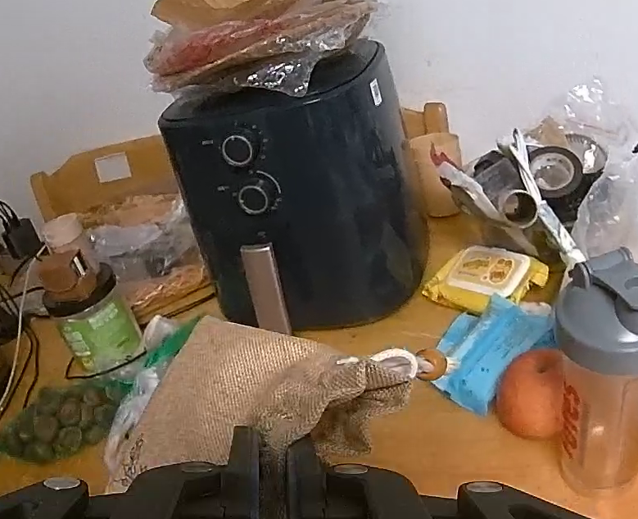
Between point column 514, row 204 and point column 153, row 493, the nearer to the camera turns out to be point column 153, row 493.
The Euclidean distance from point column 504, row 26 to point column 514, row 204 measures 40 cm.
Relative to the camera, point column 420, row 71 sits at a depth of 89 cm.
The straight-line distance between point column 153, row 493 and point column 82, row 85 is 111 cm.
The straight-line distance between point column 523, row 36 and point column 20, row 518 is 89 cm.
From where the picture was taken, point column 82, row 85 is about 105 cm away.
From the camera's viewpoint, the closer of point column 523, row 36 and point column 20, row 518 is point column 20, row 518.
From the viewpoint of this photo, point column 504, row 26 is 82 cm away.
